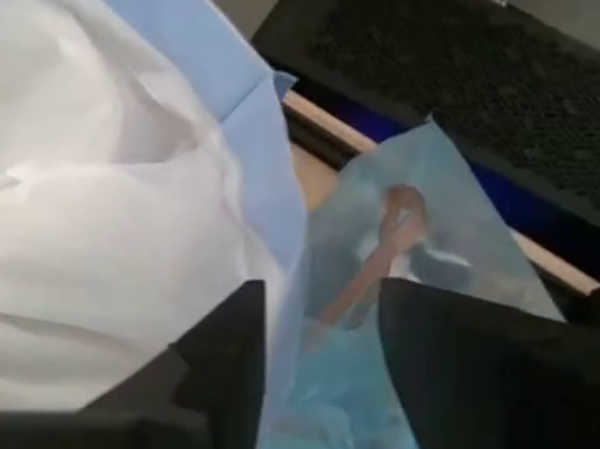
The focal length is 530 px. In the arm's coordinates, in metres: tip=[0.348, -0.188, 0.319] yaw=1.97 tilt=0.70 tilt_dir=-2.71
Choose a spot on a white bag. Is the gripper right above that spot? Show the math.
White bag: at (12, 173)
Going straight down, the gripper lands at: (294, 378)
Gap right in the picture: about -0.087 m
Gap up in the picture: about 0.042 m
Picture right, in the arm's axes = (cos(yaw), sin(yaw)) = (cos(1.97), sin(1.97)) = (-0.389, 0.921)
Picture up, in the arm's axes = (-sin(yaw), cos(yaw)) = (-0.921, -0.389)
Move = gap right * picture right + gap up * picture up = -0.087 * (-0.389, 0.921) + 0.042 * (-0.921, -0.389) = (-0.005, -0.096) m
Target = tip + move = (0.348, -0.188) + (-0.005, -0.096) = (0.343, -0.284) m
Distance to move = sqrt((-0.005)^2 + (-0.096)^2) = 0.096 m
Lined up (within 0.02 m)? 0.096 >= 0.02, so no
